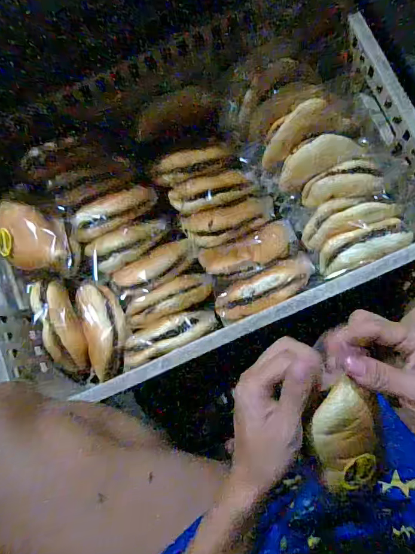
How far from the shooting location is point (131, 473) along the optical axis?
15.05 inches

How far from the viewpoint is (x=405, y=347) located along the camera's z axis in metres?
0.238

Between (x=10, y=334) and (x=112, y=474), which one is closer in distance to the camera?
(x=112, y=474)

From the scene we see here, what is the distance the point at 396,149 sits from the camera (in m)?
0.483

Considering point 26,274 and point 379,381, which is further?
point 26,274

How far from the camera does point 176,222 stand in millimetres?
600

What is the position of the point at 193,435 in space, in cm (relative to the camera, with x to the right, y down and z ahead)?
(-1.3, 17.3, 41.9)

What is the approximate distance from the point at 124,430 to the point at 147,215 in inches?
12.25

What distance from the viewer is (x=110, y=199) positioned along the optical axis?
22.65 inches

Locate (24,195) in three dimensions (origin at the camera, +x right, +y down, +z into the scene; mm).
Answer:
(-259, -118, 576)

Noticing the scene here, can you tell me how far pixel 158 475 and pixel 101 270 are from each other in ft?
0.955

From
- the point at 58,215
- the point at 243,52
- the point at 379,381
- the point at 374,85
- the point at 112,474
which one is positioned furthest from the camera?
the point at 58,215

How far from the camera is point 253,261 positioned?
51.3cm

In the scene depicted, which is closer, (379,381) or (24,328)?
(379,381)

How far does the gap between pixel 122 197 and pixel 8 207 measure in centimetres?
15.8

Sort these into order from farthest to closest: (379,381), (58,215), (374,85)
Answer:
(58,215)
(374,85)
(379,381)

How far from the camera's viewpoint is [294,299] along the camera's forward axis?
43.6cm

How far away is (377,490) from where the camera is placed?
1.332 ft

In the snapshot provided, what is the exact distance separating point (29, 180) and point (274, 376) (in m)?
0.488

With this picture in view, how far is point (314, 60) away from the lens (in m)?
0.507

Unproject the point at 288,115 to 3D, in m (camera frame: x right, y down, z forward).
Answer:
(0.121, -0.239, 0.528)

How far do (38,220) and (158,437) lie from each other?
35.2cm

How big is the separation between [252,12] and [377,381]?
512 millimetres
